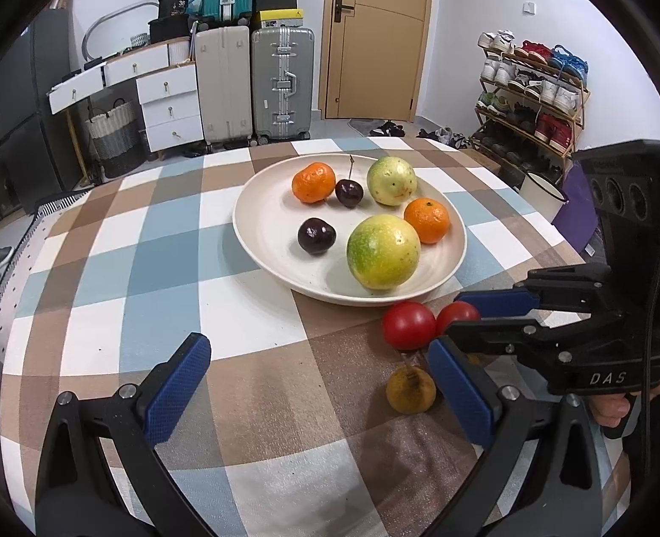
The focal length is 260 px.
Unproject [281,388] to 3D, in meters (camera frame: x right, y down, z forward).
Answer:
(-0.032, 0.080, 0.159)

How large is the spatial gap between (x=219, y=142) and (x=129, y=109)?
2.500 ft

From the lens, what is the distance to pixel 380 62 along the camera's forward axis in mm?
1844

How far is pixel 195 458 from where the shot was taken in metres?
0.116

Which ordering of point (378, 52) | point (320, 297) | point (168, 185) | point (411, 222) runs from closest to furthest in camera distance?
point (320, 297)
point (411, 222)
point (168, 185)
point (378, 52)

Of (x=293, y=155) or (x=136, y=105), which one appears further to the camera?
(x=136, y=105)

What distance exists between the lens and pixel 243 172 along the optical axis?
1.137ft

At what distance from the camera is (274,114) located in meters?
1.508

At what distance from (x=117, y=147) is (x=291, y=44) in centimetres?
136.9

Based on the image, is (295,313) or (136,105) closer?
(295,313)

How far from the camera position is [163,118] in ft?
4.101

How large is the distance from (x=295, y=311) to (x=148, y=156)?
2033 millimetres

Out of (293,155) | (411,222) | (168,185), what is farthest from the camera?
(293,155)

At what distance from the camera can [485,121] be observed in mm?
1591

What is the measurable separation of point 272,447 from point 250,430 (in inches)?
0.70

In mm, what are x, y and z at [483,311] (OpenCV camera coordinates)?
(116, 33, 171)

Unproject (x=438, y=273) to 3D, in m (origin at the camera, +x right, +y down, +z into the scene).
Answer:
(0.098, 0.005, 0.223)

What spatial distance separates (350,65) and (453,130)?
112.8 centimetres

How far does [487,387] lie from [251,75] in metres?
1.828

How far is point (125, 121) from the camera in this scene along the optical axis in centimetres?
116.1

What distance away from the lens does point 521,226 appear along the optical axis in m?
0.322

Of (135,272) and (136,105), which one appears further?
(136,105)

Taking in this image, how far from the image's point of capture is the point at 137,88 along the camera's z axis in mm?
1014
